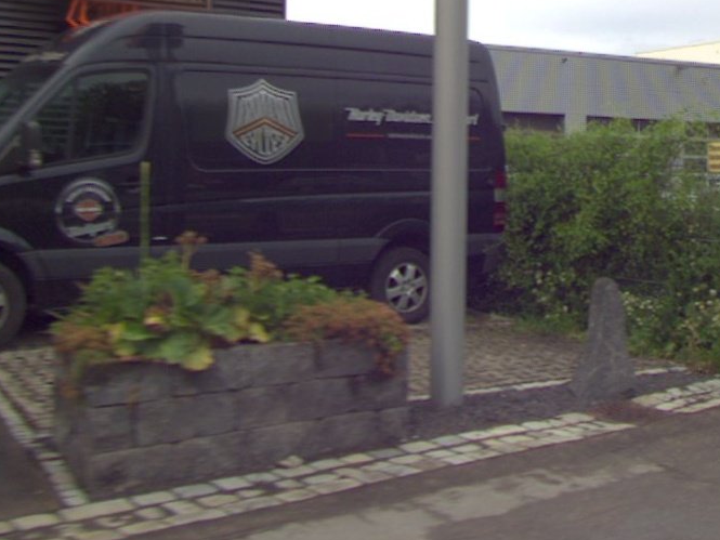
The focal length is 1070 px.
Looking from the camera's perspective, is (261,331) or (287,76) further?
(287,76)

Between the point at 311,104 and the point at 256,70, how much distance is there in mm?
546

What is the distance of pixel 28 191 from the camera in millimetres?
8111

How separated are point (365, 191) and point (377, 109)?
27.6 inches

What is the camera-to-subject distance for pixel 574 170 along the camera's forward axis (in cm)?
1002

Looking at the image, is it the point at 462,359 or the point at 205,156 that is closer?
the point at 462,359

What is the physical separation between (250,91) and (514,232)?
310cm

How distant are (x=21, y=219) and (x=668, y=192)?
5.27 m

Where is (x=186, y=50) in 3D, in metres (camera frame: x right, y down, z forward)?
(-1.37, -1.69, 8.67)

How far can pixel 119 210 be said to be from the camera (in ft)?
27.6

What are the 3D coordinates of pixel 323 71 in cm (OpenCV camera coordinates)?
(-31, -165, 925)

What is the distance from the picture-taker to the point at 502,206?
1040 centimetres

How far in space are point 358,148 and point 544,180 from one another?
1.87m

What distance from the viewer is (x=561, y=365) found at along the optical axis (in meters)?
7.98

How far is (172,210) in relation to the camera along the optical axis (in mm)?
8614

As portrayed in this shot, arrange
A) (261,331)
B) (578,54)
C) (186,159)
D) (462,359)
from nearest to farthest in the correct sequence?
1. (261,331)
2. (462,359)
3. (186,159)
4. (578,54)

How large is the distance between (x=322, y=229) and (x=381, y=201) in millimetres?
627

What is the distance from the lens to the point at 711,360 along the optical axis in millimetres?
7977

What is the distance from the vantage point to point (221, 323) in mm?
5379

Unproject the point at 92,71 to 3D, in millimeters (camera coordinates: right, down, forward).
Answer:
(-2021, -1458, 8343)

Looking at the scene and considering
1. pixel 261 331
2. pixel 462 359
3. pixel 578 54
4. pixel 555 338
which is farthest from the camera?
pixel 578 54

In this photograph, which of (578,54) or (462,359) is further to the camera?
(578,54)

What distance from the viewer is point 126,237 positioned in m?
8.49
